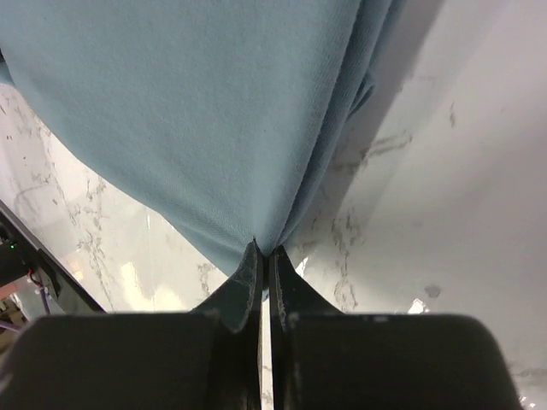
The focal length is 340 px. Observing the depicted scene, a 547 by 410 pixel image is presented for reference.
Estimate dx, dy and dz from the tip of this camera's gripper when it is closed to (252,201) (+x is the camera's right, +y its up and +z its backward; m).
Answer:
(-0.007, 0.023, -0.003)

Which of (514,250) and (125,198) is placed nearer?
(514,250)

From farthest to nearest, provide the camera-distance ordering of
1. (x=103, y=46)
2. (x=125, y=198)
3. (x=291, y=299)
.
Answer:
1. (x=125, y=198)
2. (x=103, y=46)
3. (x=291, y=299)

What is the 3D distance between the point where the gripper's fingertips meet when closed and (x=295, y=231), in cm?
1.6

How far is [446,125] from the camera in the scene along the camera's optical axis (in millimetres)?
97

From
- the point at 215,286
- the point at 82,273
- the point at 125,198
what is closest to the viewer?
the point at 215,286

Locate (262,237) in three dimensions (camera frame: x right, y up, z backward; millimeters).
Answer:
(-4, -13, -139)

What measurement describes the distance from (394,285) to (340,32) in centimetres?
9.4

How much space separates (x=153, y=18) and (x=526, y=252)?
0.170 metres

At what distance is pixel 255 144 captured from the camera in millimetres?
140

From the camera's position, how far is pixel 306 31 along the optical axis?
0.103 metres

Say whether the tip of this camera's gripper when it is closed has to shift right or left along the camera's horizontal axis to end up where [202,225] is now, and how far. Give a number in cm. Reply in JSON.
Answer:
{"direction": "left", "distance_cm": 3.6}

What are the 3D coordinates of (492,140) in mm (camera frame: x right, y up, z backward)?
(61, 18, -92)

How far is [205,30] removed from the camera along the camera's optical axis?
0.437ft

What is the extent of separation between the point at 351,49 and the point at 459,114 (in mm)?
37

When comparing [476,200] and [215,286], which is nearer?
[476,200]

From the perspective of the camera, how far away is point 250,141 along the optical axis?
0.465ft

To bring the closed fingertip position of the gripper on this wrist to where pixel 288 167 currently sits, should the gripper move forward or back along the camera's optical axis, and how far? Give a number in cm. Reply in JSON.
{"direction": "back", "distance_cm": 2.3}

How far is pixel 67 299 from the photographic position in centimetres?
50.6

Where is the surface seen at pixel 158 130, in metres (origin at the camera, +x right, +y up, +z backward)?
(-0.061, 0.041, -0.179)

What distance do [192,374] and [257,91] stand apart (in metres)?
0.115

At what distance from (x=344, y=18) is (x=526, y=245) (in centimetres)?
8.5

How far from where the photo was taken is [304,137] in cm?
11.8

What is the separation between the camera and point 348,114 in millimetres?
114

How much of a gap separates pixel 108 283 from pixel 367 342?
1.267ft

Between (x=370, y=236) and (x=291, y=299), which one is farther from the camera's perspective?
(x=370, y=236)

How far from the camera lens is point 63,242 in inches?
15.84
